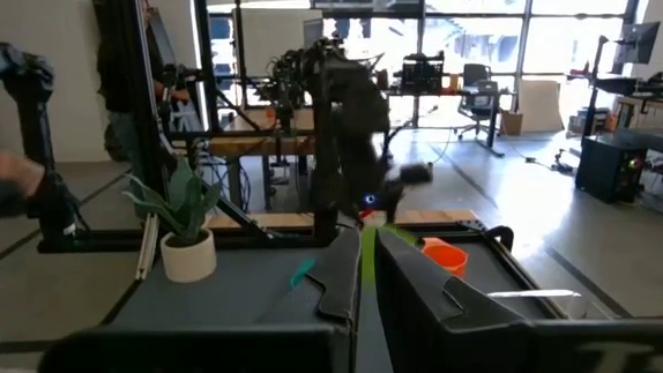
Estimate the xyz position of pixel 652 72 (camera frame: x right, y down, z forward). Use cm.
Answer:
(309.7, -110.5, 351.1)

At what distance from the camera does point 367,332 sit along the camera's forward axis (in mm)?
575

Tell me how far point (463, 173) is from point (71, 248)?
11.193ft

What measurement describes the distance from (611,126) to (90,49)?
513.8 cm

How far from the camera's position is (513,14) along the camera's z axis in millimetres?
4270

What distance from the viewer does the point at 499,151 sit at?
171.70 inches

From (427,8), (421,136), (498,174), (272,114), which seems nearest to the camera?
(272,114)

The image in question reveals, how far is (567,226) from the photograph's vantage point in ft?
8.66

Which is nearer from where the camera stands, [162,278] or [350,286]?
[350,286]

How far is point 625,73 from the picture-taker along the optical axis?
11.429 feet

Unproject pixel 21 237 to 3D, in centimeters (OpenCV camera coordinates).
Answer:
(-191.2, 31.4, 233.3)

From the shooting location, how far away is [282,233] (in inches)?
33.57

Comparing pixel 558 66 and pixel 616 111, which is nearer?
pixel 616 111

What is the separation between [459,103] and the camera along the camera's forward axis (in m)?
4.49

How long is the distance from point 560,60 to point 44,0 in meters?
5.33

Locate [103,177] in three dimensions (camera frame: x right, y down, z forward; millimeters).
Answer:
(-2040, -83, 3380)

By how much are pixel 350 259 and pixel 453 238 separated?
0.80m

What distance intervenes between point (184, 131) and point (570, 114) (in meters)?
4.69

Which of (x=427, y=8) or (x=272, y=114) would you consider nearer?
(x=272, y=114)

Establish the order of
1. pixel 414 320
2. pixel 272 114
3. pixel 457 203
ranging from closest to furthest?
pixel 414 320 < pixel 272 114 < pixel 457 203

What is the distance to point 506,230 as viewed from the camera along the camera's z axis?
2.686ft

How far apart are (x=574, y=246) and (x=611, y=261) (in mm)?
214

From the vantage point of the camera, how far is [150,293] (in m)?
0.67
